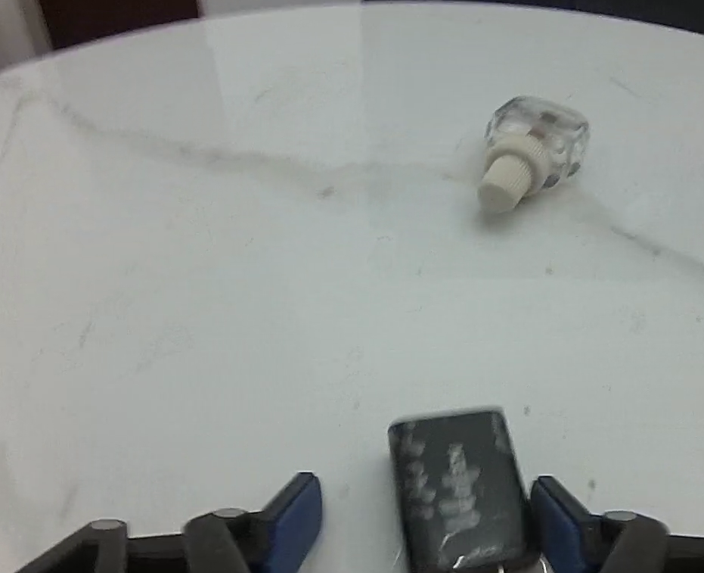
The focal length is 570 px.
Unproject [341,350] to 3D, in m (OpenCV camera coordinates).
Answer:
(-0.003, 0.019, 0.173)

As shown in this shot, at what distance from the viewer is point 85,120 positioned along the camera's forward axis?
308 millimetres

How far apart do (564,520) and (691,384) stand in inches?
3.37

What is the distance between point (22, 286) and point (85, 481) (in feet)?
0.341

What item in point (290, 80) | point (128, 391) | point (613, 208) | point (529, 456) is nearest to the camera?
point (529, 456)

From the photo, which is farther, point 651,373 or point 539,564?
point 651,373

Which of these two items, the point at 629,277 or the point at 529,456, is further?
the point at 629,277

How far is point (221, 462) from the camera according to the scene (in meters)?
0.149

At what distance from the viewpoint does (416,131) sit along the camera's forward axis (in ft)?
0.848

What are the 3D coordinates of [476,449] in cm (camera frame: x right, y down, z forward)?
(2.9, 3.8, 12.8)

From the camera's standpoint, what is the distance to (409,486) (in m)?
0.124

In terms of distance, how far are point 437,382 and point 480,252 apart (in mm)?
58

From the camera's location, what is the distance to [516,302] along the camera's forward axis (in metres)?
0.181

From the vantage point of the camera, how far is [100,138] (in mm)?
287

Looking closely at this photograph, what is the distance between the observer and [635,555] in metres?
0.075

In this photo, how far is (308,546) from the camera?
4.72 inches

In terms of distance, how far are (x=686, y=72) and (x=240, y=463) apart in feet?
1.182

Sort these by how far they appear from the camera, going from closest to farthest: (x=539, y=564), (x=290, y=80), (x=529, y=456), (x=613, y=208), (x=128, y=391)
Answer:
(x=539, y=564) → (x=529, y=456) → (x=128, y=391) → (x=613, y=208) → (x=290, y=80)

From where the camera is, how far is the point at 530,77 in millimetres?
297

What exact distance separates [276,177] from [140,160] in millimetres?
79

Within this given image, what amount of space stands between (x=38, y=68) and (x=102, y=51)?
0.067 m

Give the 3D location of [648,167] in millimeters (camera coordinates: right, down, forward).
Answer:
(134, -59, 233)

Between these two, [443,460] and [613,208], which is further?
[613,208]
